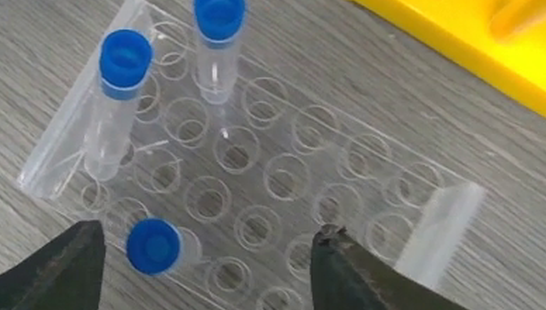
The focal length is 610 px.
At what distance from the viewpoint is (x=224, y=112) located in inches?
9.08

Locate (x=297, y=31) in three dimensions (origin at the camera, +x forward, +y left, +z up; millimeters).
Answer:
(239, -9, 48)

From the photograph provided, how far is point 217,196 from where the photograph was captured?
0.226m

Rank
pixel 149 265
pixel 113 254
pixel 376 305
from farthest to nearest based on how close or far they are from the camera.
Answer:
pixel 113 254
pixel 149 265
pixel 376 305

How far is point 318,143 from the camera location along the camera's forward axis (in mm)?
232

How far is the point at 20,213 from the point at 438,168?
159mm

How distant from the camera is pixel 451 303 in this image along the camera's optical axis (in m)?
0.096

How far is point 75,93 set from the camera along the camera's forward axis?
0.730 feet

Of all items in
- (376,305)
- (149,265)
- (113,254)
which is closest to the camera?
(376,305)

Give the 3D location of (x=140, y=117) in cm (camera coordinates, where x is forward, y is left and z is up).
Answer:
(22.7, 5.1, 1.4)

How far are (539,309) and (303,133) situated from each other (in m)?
0.108

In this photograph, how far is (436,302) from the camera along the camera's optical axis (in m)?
0.098

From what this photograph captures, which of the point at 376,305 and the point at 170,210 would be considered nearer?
the point at 376,305

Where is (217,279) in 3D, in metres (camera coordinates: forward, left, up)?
(0.222, 0.021, -0.046)

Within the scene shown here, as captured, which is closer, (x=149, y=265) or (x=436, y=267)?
(x=149, y=265)

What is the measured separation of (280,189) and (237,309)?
47 millimetres

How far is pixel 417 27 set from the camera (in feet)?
0.770

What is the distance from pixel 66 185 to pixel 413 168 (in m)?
0.130

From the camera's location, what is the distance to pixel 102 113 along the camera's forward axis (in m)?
0.223

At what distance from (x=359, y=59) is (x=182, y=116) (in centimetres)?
7.2

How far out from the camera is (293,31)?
23.9 centimetres

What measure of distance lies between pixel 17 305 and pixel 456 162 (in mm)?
183
